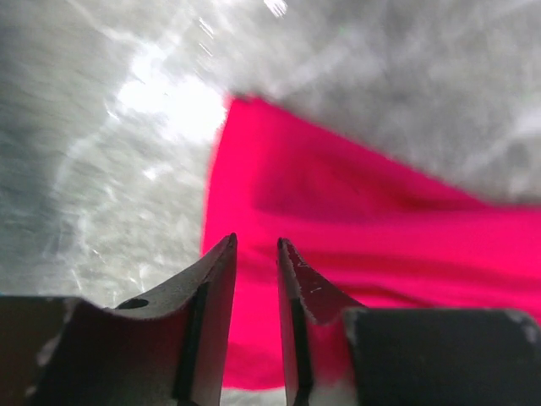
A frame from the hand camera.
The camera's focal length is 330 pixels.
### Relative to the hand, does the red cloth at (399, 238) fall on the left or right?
Right

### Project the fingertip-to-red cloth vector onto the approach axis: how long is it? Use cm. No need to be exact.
2 centimeters

